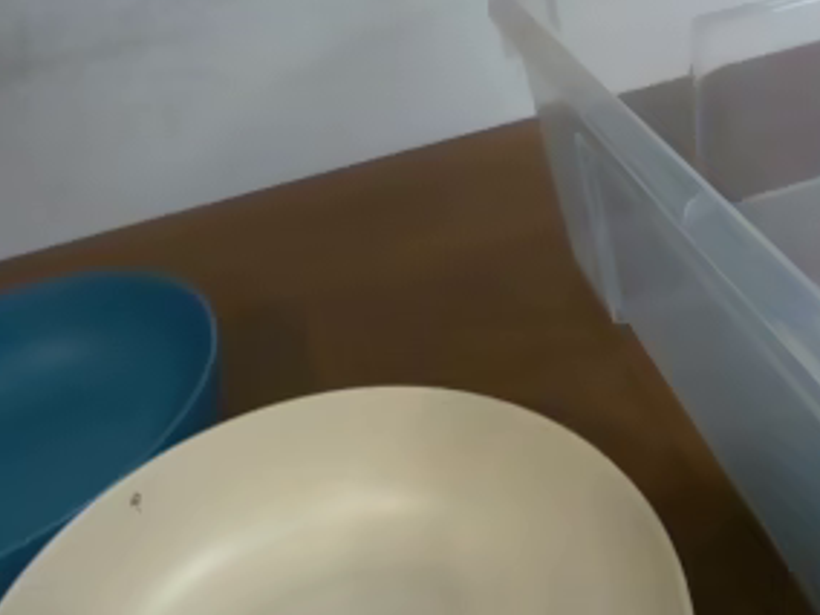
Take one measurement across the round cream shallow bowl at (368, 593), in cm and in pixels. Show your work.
True size ≈ 19.5 cm
Opposite edges: (15, 583), (682, 583)
Size in pixels = 682 − 15 = 667 px
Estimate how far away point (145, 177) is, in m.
0.616
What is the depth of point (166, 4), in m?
0.567
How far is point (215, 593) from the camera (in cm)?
31.9
